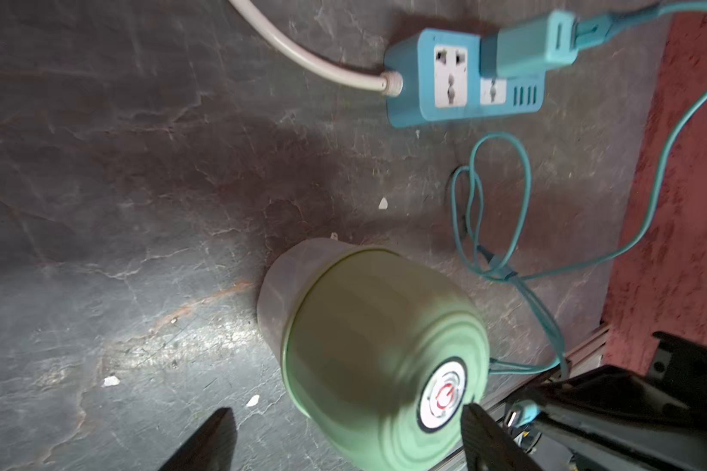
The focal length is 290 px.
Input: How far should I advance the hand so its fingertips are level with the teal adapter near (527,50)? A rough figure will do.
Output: about 15cm
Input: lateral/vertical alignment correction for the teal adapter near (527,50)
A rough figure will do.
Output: 11cm to the right, 11cm up
